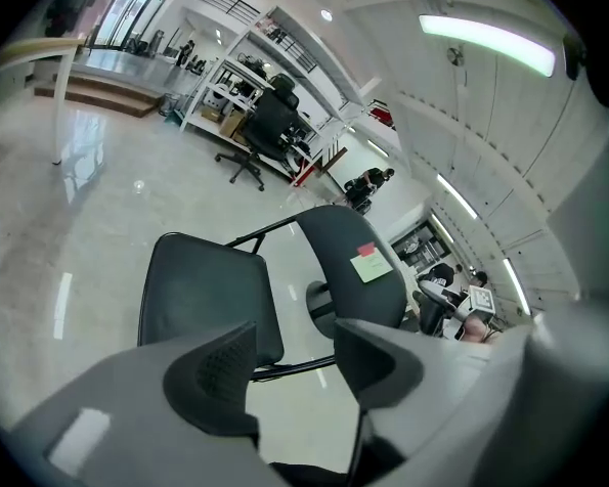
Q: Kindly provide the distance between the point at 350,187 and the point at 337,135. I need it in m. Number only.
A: 1.54
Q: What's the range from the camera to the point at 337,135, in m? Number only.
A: 2.31
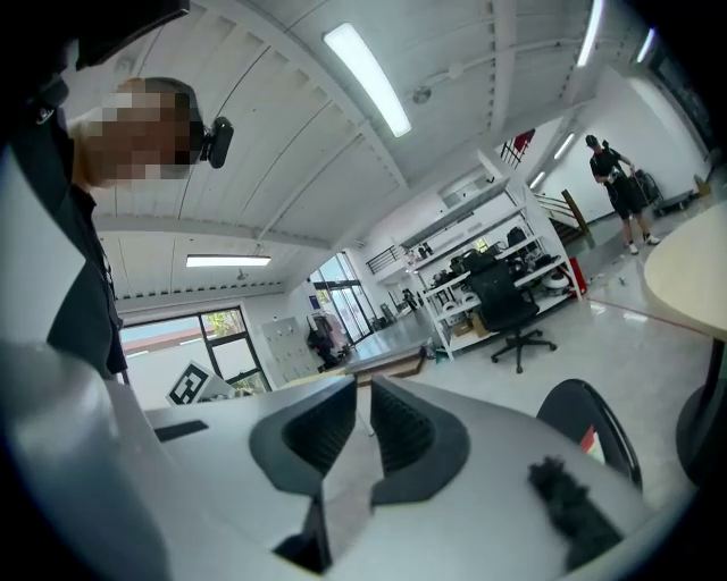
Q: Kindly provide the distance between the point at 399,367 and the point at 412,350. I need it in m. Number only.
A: 0.41
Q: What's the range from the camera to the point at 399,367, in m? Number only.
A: 2.62
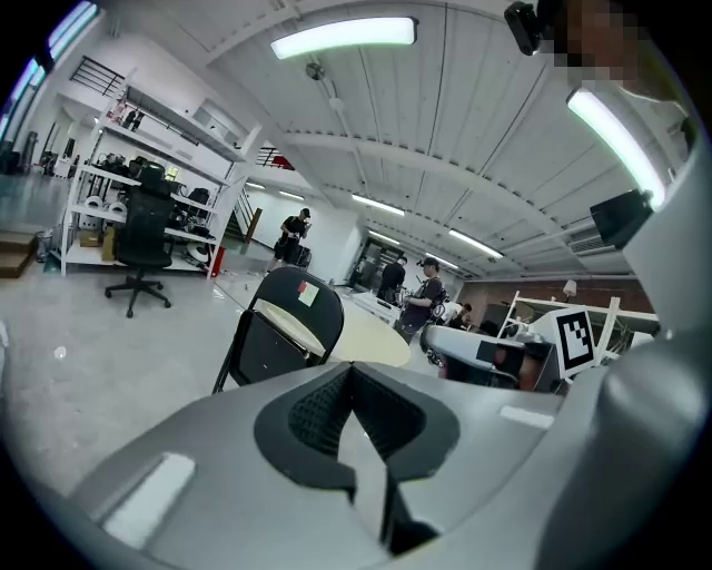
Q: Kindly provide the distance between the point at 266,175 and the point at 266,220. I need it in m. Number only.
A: 1.70
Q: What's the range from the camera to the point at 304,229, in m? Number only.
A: 3.54
